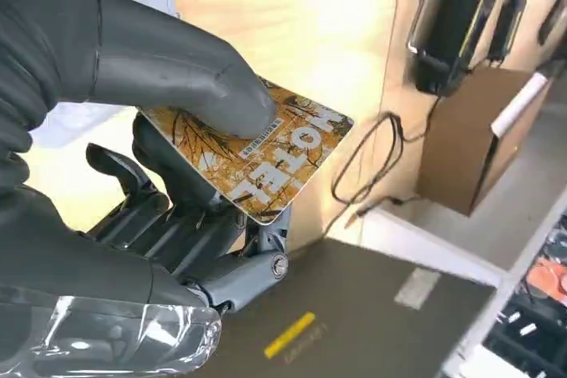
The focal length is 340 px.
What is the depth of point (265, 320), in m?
0.408
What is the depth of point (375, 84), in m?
0.471
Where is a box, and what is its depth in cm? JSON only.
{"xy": [483, 118], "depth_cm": 58.6}
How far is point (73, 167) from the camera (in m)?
0.238
